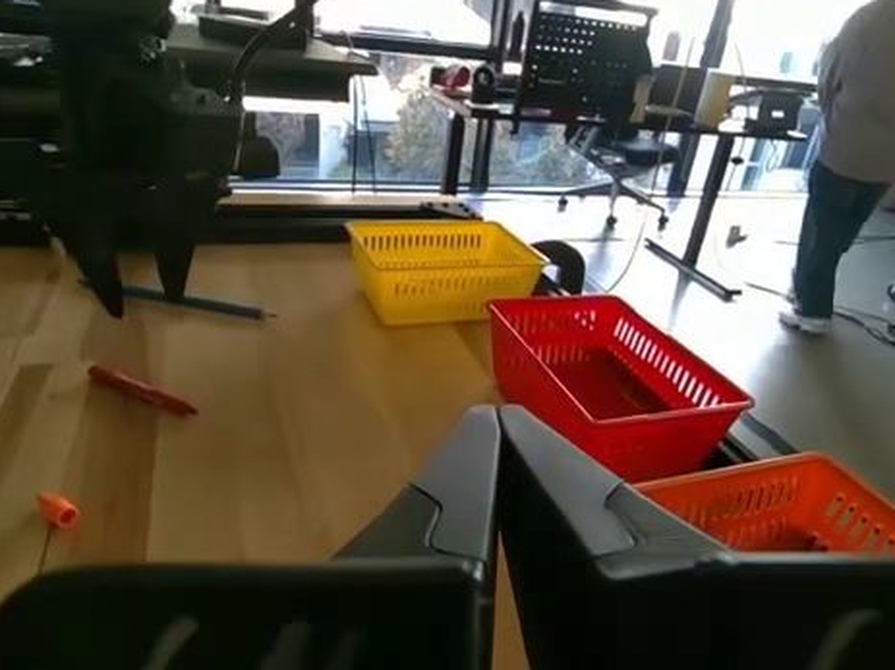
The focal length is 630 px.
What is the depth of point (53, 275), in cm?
53.1
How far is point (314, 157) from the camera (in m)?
3.468
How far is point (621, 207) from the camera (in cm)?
391.7
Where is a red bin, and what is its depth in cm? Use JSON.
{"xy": [592, 367], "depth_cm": 47.7}
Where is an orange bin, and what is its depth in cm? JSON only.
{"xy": [785, 504], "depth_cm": 32.0}
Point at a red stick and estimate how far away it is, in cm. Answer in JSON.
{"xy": [111, 379], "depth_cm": 39.9}
